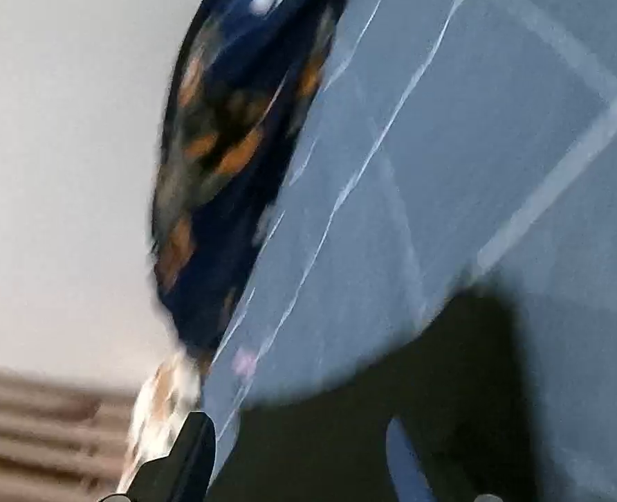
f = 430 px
Could you tell me how far apart point column 393, row 309 and point column 580, row 428 really are?
A. 74mm
B. 122mm
B
Is it point column 100, row 332 or point column 580, row 428 that's closer to the camera?
A. point column 100, row 332
B. point column 580, row 428
B
Is the distance from the camera to point column 181, row 379 smaller than the distance from the camera to point column 393, row 309?
A. No
B. Yes
A
How far is point column 181, row 379 from point column 28, row 260?
A. 456mm
B. 920mm
C. 226mm
D. 1854mm
A
Is point column 28, row 260 in front of point column 139, row 319, as seen from the camera?
A. No
B. Yes
B
